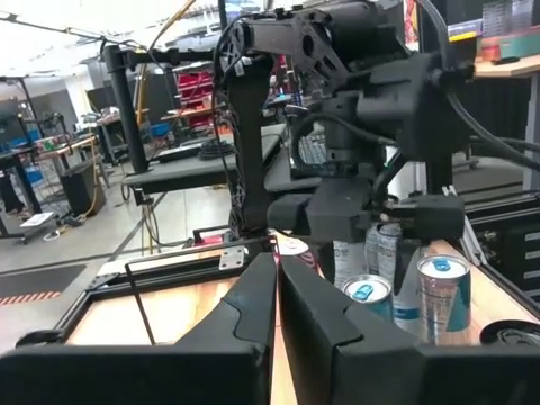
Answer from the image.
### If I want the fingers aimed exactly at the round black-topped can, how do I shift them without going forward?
187 mm to the right / 127 mm down.

